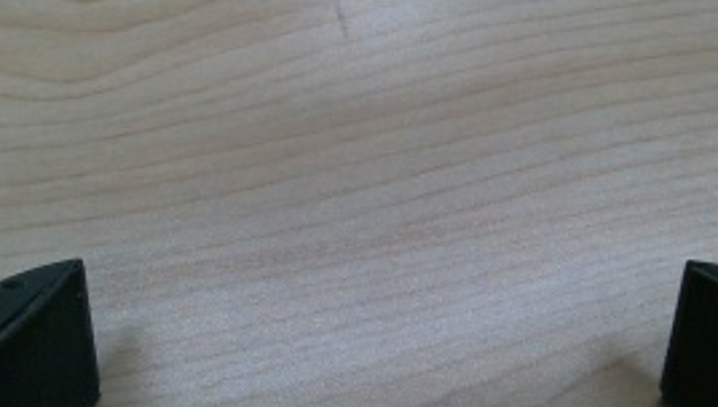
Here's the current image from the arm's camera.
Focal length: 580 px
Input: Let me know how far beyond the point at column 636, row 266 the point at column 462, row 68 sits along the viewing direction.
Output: The point at column 462, row 68 is farther from the camera than the point at column 636, row 266 by 0.9 in.
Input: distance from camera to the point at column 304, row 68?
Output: The depth of the point at column 304, row 68 is 5.0 in.
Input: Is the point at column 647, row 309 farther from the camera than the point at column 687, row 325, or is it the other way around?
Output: When the point at column 647, row 309 and the point at column 687, row 325 are compared by camera distance, the farther is the point at column 647, row 309.
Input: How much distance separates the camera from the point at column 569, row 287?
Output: The point at column 569, row 287 appears at a camera distance of 4.1 in.
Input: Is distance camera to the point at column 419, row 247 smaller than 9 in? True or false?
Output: true
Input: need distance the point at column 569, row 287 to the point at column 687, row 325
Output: From the point at column 569, row 287 to the point at column 687, row 325 it is 0.9 in.
